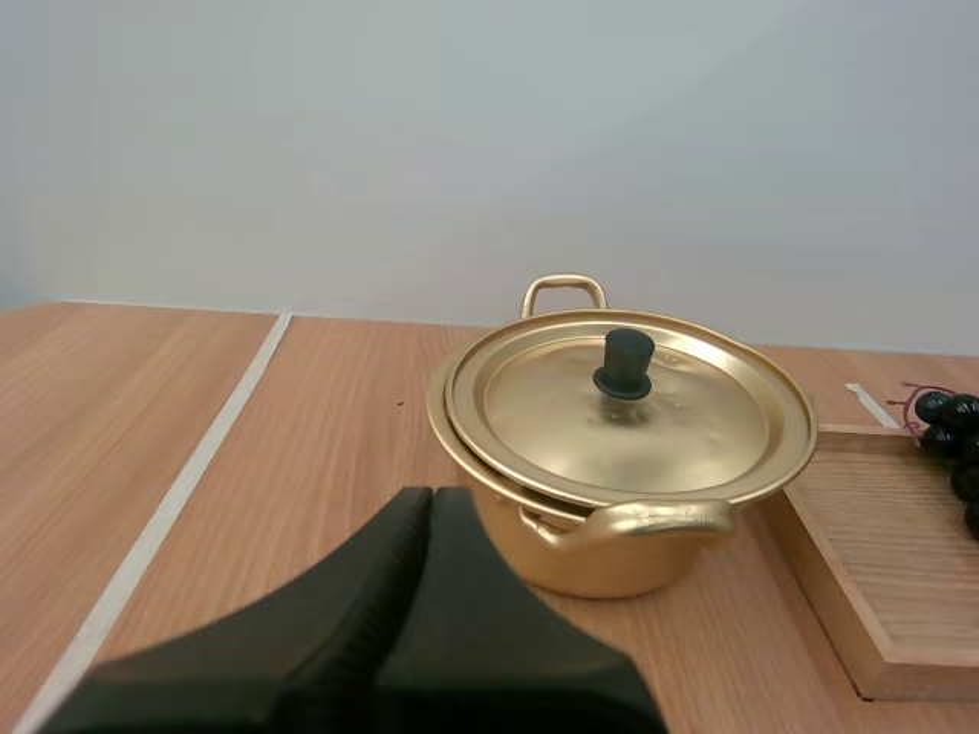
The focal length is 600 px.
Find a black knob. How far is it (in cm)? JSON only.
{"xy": [624, 363], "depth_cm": 26.7}
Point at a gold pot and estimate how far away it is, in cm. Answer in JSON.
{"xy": [612, 561], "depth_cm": 24.1}
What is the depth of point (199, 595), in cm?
25.6
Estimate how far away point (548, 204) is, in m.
0.44
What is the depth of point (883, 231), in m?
0.45
